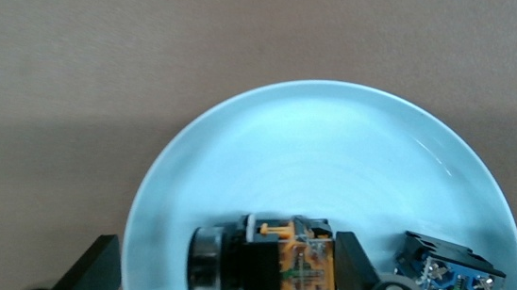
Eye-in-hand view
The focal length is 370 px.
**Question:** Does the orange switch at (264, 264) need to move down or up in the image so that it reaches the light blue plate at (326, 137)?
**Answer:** up

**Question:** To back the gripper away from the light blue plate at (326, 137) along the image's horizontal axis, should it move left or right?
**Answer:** left

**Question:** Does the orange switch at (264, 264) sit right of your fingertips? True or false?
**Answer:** true

